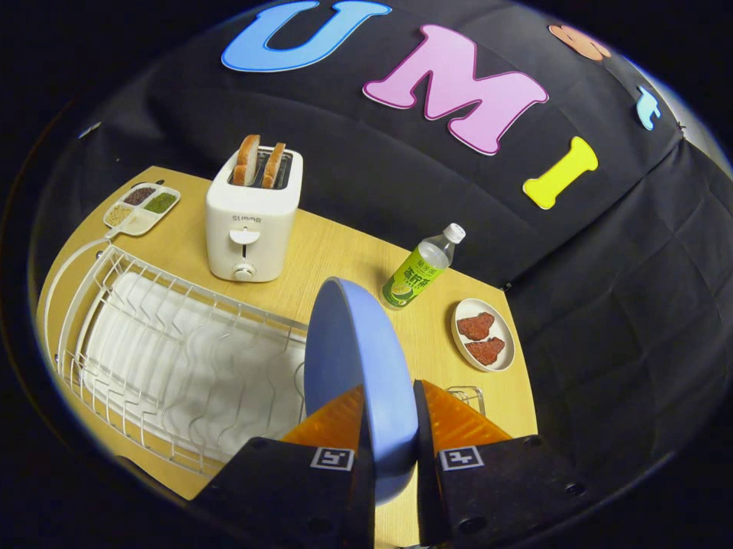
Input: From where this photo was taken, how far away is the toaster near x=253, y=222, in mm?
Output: 281 millimetres.
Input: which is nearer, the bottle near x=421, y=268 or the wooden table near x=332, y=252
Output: The bottle.
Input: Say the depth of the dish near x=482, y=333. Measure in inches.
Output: 20.1 inches.
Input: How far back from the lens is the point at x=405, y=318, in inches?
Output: 18.9 inches.
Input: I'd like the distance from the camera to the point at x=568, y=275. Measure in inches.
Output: 29.2 inches.
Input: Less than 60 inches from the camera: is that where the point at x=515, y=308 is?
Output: Yes.
